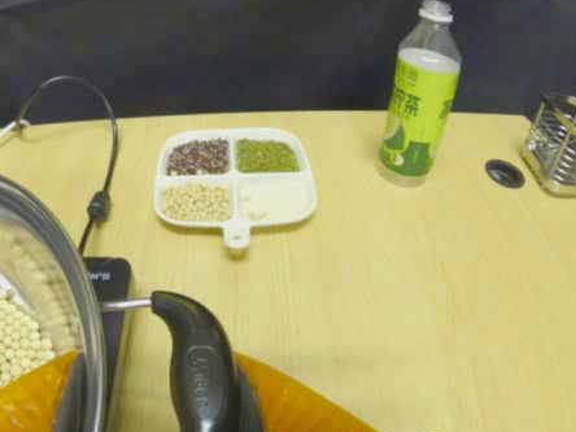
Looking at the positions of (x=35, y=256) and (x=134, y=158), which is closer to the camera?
(x=35, y=256)

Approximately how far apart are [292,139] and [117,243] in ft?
0.774

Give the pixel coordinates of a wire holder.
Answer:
[561,144]

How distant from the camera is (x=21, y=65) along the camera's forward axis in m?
0.514

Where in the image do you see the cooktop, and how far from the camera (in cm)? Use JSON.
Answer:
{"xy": [109, 280], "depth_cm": 26.5}

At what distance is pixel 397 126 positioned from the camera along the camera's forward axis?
1.370ft

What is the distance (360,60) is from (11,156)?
0.540 meters

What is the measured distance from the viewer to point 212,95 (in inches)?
24.57

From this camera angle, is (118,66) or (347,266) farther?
(118,66)

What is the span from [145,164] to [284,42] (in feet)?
1.021

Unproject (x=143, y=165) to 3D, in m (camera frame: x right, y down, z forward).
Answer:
(-0.160, -0.064, 0.444)

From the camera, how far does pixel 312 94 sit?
0.653m

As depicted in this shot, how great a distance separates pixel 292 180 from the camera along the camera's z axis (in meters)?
0.425

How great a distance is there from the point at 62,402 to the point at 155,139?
0.436 meters

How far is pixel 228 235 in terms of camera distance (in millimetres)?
358

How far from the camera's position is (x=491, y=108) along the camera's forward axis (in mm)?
721

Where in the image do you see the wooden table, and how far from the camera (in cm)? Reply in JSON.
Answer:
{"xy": [457, 306], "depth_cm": 34.0}

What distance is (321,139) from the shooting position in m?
0.509

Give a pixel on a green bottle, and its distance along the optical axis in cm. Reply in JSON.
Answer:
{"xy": [420, 99], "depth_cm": 37.9}

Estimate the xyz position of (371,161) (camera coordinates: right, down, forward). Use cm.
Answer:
(10.1, -6.9, 48.3)

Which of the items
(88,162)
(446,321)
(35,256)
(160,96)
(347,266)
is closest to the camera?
(35,256)
